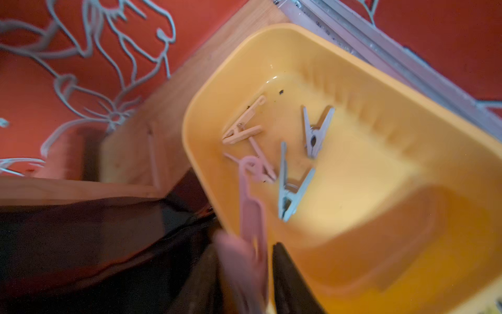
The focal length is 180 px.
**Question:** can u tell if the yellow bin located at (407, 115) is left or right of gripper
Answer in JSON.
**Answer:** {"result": "right"}

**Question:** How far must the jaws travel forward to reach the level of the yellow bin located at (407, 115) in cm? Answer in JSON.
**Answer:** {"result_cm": 6.2}

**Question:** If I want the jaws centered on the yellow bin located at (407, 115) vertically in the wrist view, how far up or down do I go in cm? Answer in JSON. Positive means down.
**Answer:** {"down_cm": -5.5}

